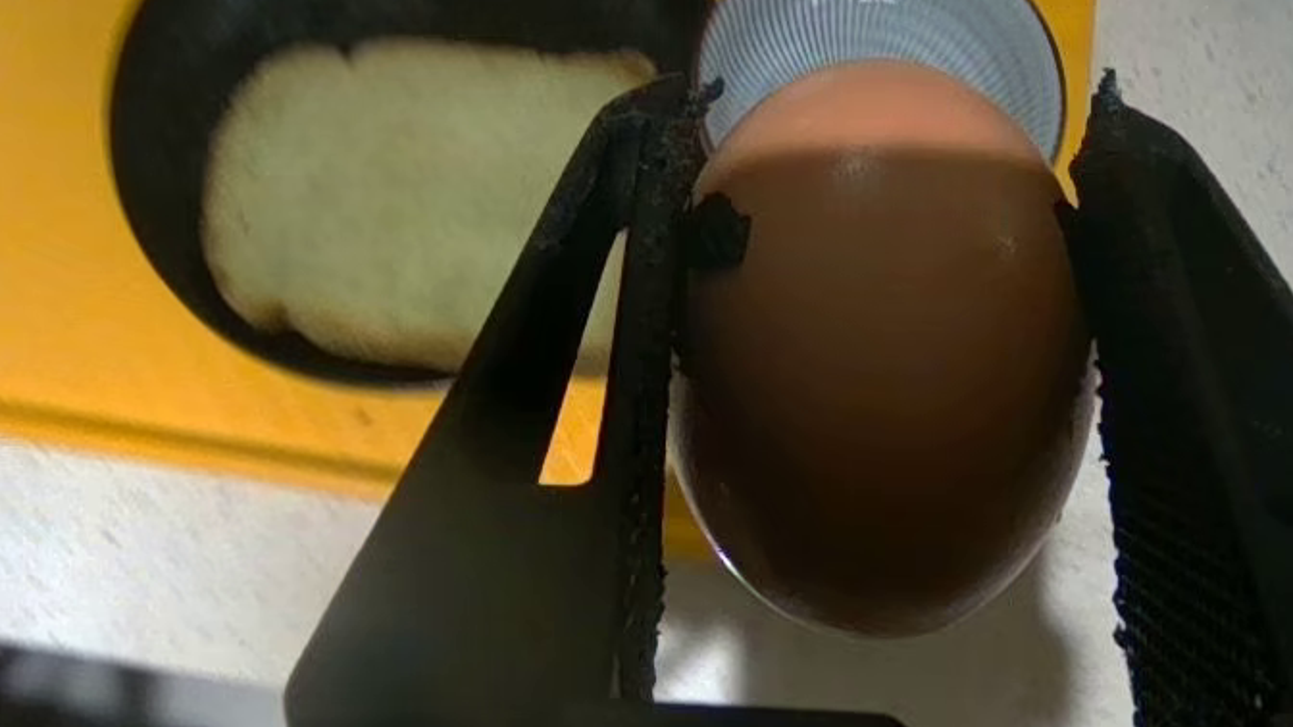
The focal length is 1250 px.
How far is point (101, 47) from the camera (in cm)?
42.7
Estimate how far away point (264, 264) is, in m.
0.38
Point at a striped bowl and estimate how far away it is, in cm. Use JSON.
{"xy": [803, 8], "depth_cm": 40.4}
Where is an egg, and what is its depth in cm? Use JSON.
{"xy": [876, 345], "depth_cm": 10.9}
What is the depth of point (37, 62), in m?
0.42
